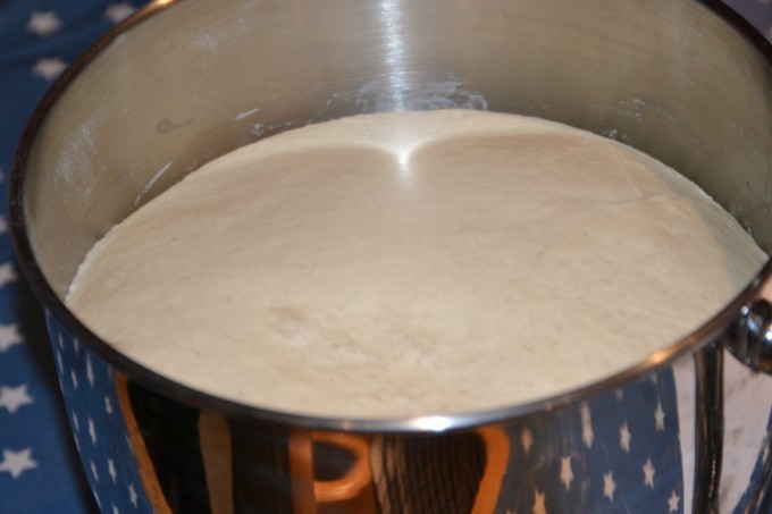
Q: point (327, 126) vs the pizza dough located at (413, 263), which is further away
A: point (327, 126)
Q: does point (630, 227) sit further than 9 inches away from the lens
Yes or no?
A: Yes.
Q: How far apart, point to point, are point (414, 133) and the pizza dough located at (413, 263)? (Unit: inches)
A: 3.3
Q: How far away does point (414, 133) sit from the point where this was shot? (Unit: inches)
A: 22.5
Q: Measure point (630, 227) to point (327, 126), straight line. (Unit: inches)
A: 4.8
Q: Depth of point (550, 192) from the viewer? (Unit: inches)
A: 20.8
